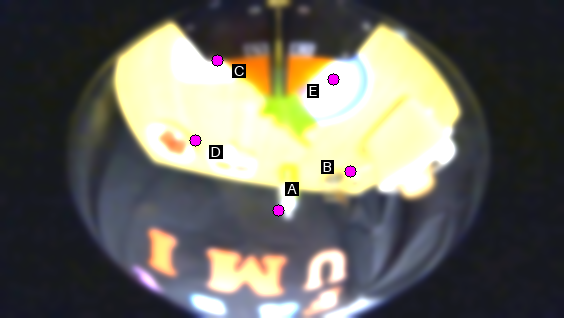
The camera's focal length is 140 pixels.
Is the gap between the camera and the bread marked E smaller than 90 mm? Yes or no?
no
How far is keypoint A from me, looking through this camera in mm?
670 mm
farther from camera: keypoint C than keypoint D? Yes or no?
no
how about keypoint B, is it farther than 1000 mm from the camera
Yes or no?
no
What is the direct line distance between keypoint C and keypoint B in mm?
568 mm
